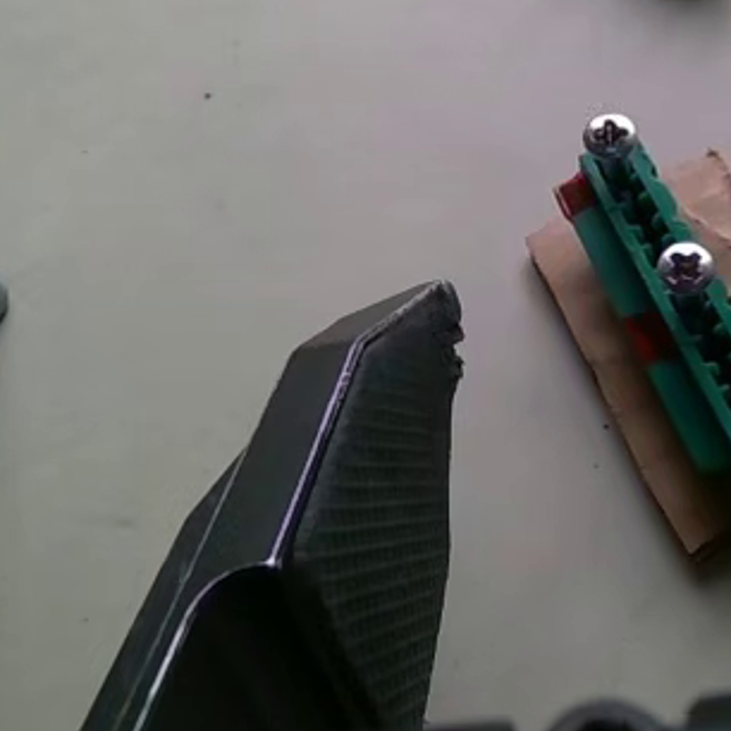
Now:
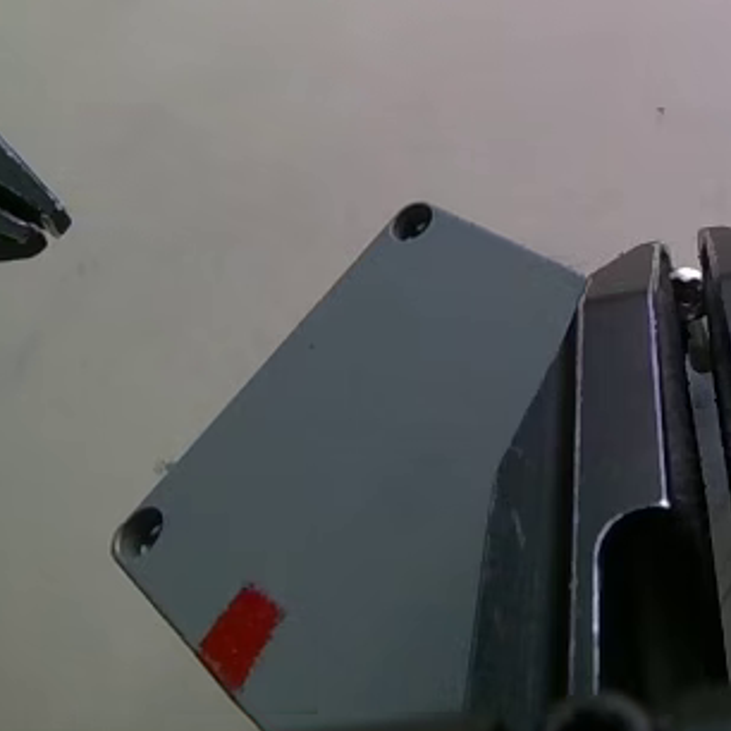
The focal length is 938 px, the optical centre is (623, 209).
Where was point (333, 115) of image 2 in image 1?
out of view
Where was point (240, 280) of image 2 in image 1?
out of view
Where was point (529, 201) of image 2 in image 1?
out of view
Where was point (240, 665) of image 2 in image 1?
out of view
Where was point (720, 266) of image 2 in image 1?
on the gripper
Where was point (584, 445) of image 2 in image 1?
on the gripper
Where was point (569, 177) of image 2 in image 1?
out of view
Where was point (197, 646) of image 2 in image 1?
out of view
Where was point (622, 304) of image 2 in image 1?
on the gripper
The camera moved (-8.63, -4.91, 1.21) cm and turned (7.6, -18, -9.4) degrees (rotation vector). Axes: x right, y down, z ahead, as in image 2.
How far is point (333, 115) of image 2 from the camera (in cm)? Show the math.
Same point in image 1: out of view, so can't triangulate
Depth ~ 26.6 cm
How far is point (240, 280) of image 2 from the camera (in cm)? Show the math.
Same point in image 1: out of view, so can't triangulate
Depth ~ 23.6 cm
